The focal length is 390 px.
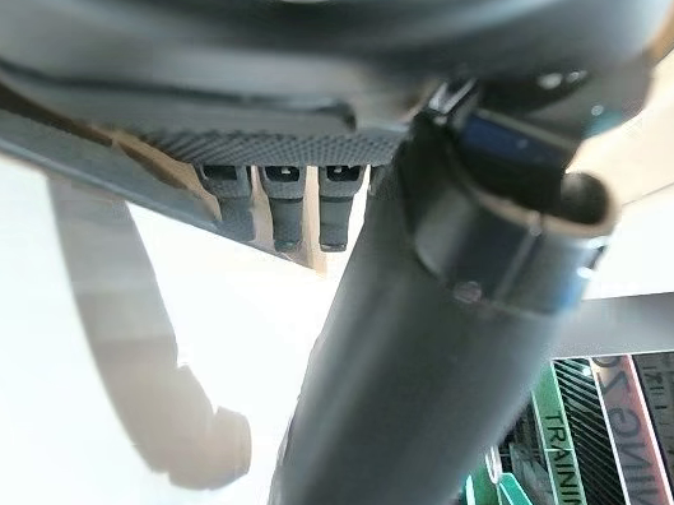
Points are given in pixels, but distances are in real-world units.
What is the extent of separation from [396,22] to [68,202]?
0.08 metres

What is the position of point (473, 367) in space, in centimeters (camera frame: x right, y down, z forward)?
(2.1, 1.8, 6.1)

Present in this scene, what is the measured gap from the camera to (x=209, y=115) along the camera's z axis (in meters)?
0.07

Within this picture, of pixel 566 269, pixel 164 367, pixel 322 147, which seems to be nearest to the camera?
pixel 566 269

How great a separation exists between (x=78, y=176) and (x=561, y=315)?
9.9 centimetres

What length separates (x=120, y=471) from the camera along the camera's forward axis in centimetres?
9.5

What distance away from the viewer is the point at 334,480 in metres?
0.08

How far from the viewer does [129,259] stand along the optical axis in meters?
0.10

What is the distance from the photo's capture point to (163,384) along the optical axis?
0.11 metres

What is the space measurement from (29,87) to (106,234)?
3.8 centimetres

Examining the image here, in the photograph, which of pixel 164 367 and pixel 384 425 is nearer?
pixel 384 425

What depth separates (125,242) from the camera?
0.10 meters

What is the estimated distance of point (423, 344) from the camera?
6.1cm

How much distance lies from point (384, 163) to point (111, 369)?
3.17 inches

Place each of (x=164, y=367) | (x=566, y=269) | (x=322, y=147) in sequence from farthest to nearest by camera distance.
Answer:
(x=164, y=367) > (x=322, y=147) > (x=566, y=269)

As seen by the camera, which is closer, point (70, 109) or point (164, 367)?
point (70, 109)

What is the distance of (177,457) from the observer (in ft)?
0.38

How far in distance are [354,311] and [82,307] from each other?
63mm

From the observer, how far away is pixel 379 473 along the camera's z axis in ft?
0.24

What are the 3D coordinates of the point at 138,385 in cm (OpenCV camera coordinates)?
(-5.3, 3.6, 10.1)

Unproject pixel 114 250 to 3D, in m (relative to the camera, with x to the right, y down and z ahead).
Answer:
(-0.055, 0.000, 0.095)

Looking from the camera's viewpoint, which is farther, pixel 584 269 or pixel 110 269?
pixel 110 269

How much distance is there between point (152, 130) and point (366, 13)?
43 millimetres
